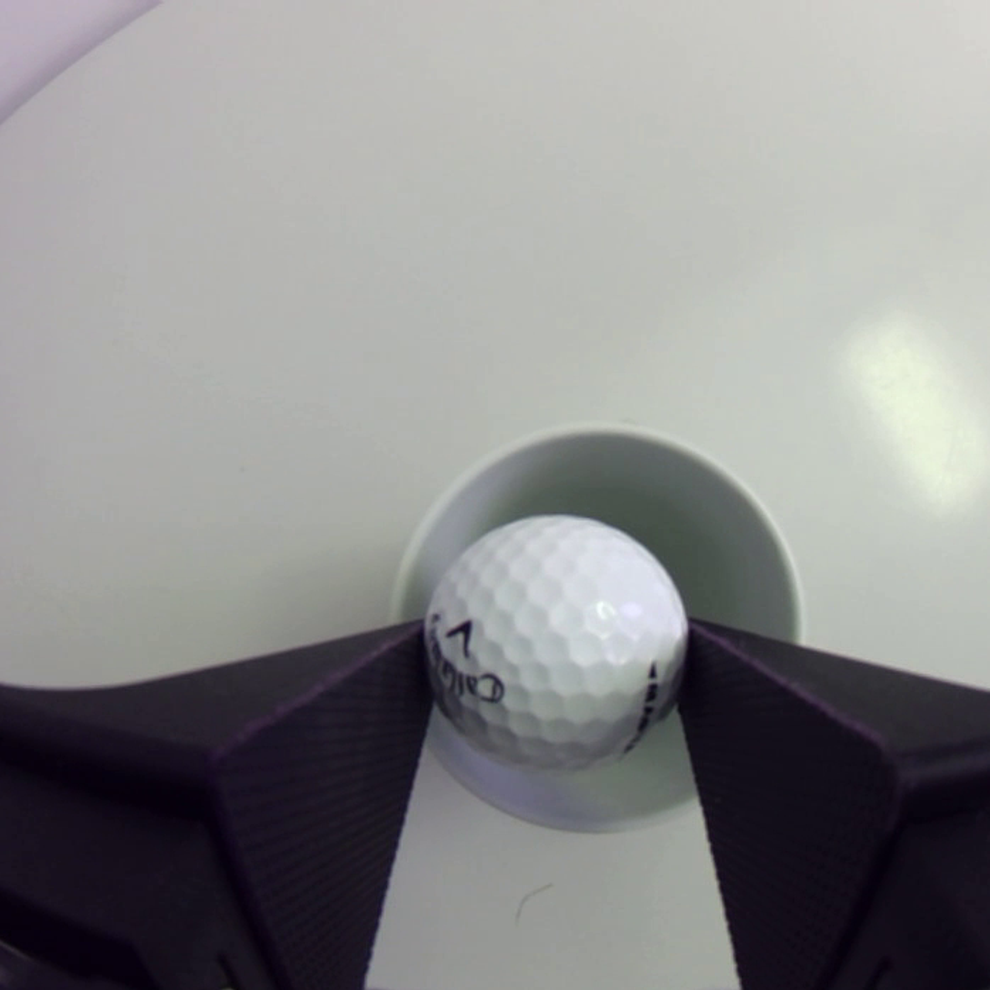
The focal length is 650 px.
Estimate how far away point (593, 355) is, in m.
0.234
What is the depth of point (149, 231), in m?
0.255
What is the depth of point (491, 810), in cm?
20.4
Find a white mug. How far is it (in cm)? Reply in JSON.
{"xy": [721, 516], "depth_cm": 15.5}
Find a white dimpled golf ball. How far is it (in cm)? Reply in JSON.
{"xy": [555, 643], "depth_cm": 10.7}
